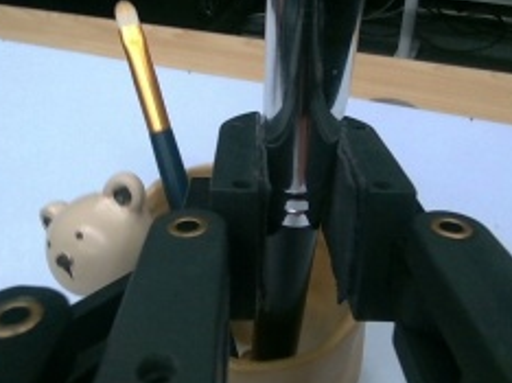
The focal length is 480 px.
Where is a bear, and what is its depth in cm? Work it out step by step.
Location: (97, 226)
Endpoints: (47, 257), (150, 213)
Size in the image = √((150 - 47)² + (257 - 213)²) = 112 px
Real size ≈ 2.5 cm
Depth = focal length × real size / size in the image = 480 × 2.5 / 112 = 10.7 cm
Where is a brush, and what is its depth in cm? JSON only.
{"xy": [169, 165], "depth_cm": 14.3}
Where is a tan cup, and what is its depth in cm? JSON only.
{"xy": [311, 379], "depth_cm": 11.1}
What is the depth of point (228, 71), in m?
0.396
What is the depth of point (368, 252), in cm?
8.0
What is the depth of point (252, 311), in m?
0.084
